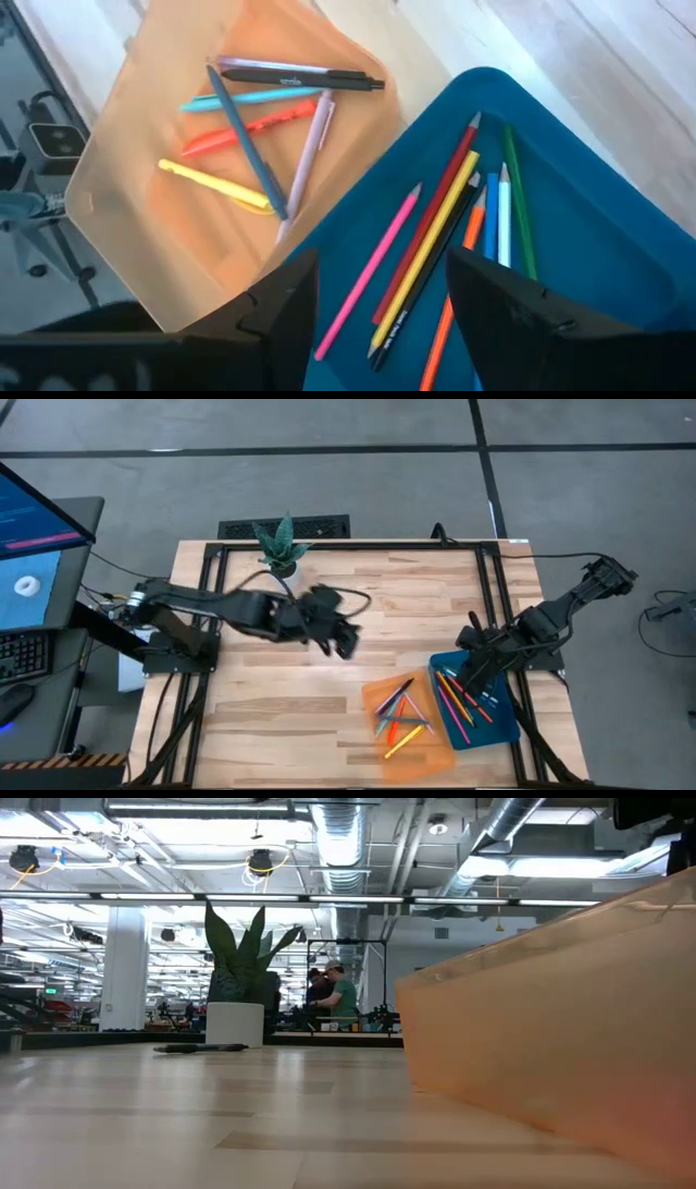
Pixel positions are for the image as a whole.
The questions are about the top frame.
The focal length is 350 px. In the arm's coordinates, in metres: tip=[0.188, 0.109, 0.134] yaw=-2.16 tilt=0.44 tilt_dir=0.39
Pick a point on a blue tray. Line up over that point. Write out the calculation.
Blue tray: at (609, 250)
Going straight down, the gripper lands at: (440, 201)
Error right in the picture ~ 0.103 m
Error up in the picture ~ -0.028 m
Picture right, in the arm's axes = (cos(yaw), sin(yaw)) = (cos(-2.16), sin(-2.16)) = (-0.556, -0.831)
Picture up, in the arm's axes = (-sin(yaw), cos(yaw)) = (0.831, -0.556)
Move = error right * picture right + error up * picture up = 0.103 * (-0.556, -0.831) + (-0.028) * (0.831, -0.556) = (-0.081, -0.070) m
Target = tip + move = (0.188, 0.109) + (-0.081, -0.070) = (0.107, 0.039) m
Length of the move = sqrt((-0.081)**2 + (-0.070)**2) = 0.107 m
Lined up already (within 0.02 m)? 0.107 >= 0.02, so no
